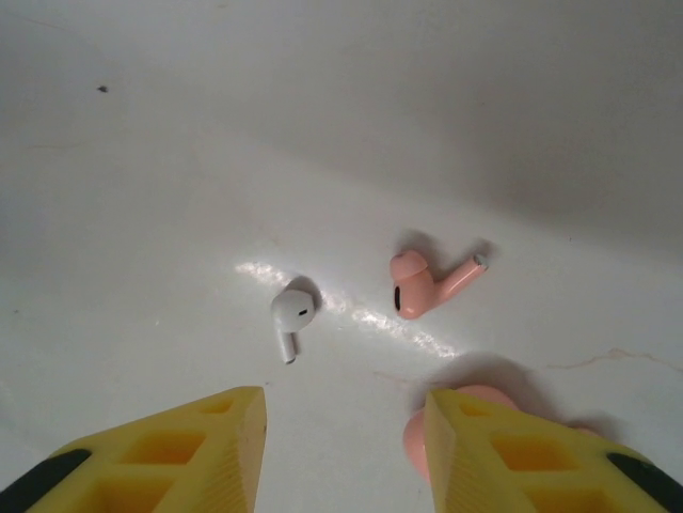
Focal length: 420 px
(1) up or down in the picture so the gripper points at the pink case at pixel (x=414, y=440)
Solution: Down
(2) distance from fingertips to the pink bud at pixel (x=423, y=286)? In cm, please.
Solution: 5.2 centimetres
(3) How much left-right adjustment before the fingers are lined up with the white bud at pixel (x=291, y=310)? In cm, please.
Solution: 2.0 centimetres left
(4) How far does the camera sit from the white bud at pixel (x=291, y=310)? In cm, please.
Solution: 15.7 centimetres
(5) So how far away from us is the pink case at pixel (x=414, y=440) in this picture? In cm, please.
Solution: 14.9 centimetres
(6) State the lateral offset of the pink case at pixel (x=414, y=440) with respect to the gripper tips. In cm, please.
Solution: 2.5 centimetres right
